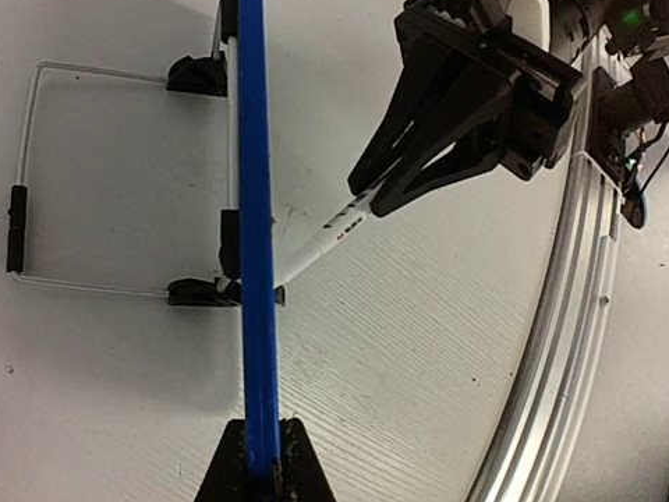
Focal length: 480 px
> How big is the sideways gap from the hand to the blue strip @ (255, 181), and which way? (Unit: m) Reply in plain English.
For the fingers to line up with the blue strip @ (255, 181), the hand should shift 0.003 m left.
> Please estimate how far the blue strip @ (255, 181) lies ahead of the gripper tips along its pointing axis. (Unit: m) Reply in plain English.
The forward offset of the blue strip @ (255, 181) from the gripper's fingertips along the gripper's pointing direction is 0.019 m.
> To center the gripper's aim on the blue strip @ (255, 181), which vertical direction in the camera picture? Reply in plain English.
Seen from the hand camera, aiming at the blue strip @ (255, 181) calls for a shift up.
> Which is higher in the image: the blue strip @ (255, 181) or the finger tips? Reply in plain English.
The blue strip @ (255, 181) is higher in the image.
